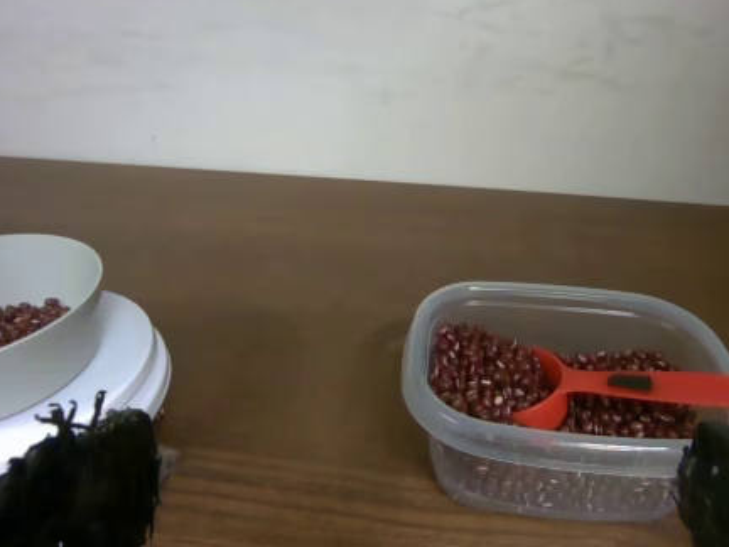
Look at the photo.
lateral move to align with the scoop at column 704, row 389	right by 12.6 cm
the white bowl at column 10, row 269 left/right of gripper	left
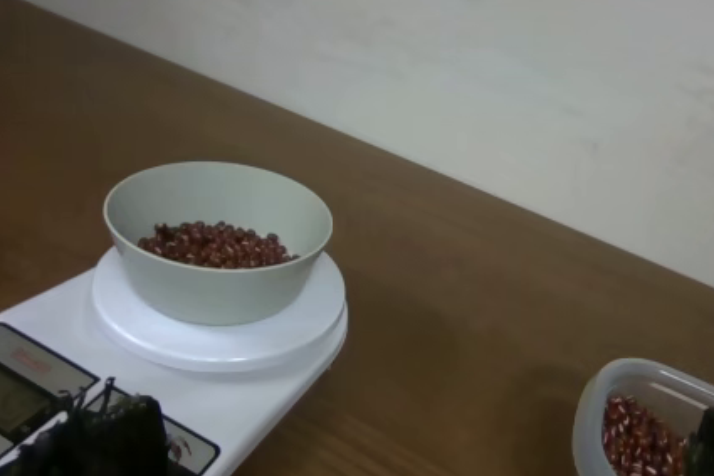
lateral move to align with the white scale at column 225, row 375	left by 11.1 cm
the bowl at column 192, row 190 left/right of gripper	left
